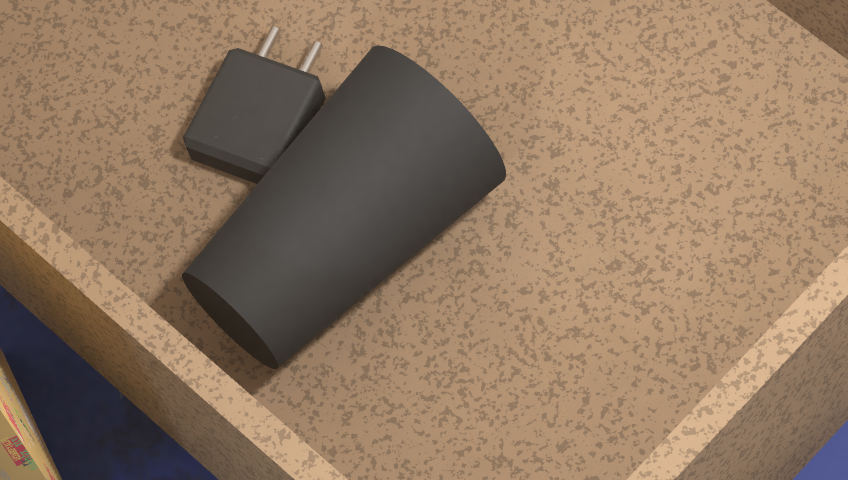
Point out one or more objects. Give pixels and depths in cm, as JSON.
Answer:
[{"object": "cup", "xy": [344, 207], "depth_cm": 108.5}]

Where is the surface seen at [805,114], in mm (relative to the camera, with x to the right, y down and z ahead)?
(149, -49, 1151)

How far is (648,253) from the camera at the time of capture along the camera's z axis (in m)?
1.133

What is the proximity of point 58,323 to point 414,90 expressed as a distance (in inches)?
6.45

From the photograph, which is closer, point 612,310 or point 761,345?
point 761,345

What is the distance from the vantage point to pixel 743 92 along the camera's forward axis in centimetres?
115.8

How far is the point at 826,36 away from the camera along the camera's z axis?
115.7cm

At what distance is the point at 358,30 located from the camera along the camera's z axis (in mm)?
1190

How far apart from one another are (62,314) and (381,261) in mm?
120

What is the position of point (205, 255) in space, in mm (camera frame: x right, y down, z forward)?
(-81, 6, 1093)

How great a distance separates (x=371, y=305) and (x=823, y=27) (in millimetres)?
207

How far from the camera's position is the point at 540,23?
3.876 ft

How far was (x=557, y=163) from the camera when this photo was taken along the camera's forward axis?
3.787 feet

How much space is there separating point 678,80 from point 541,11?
64mm

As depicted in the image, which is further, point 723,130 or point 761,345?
point 723,130

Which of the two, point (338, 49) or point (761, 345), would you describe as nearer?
point (761, 345)

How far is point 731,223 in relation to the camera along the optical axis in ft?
3.723

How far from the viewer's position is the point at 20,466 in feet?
3.328
